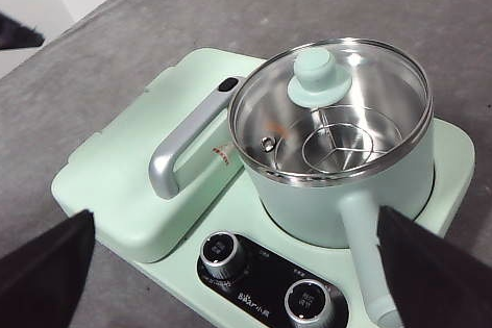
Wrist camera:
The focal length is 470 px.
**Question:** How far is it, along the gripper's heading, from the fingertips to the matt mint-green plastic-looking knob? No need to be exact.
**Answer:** 217mm

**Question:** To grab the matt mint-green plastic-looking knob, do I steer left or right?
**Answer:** right

